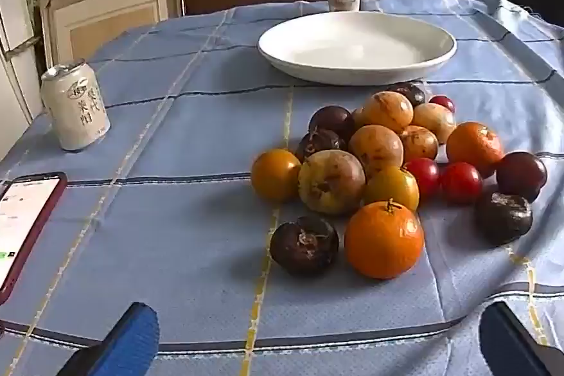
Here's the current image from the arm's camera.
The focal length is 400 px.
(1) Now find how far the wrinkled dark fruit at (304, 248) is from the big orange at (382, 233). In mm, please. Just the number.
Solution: 46
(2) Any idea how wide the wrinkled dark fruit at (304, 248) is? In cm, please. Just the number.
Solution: 4.0
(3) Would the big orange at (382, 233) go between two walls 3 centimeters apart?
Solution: no
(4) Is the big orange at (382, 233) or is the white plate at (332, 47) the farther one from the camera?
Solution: white plate
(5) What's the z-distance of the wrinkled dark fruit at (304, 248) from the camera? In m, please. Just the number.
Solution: 0.227
